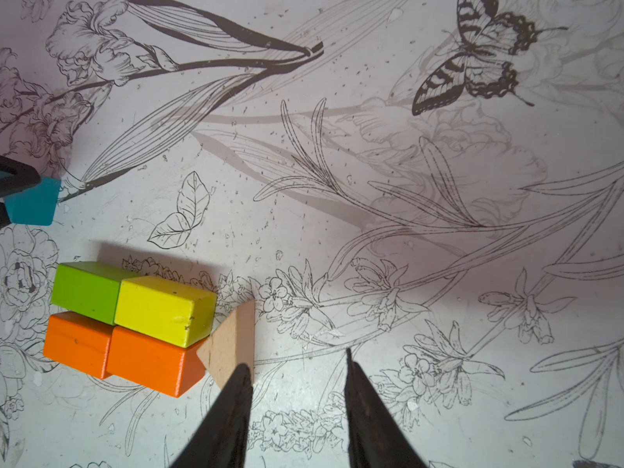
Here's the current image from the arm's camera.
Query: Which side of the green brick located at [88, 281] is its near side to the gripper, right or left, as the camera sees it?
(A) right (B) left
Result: A
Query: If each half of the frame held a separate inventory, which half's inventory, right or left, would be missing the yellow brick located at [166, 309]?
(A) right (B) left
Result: A
